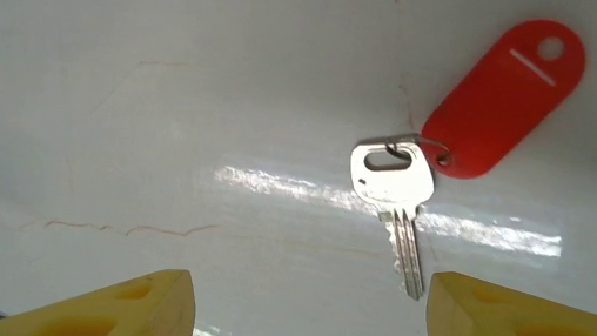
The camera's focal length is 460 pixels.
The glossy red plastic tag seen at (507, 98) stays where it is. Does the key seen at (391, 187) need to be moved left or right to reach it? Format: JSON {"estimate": "right"}
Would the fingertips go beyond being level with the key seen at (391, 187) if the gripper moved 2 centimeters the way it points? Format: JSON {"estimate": false}
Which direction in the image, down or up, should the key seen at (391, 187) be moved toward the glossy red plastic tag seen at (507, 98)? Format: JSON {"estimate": "up"}
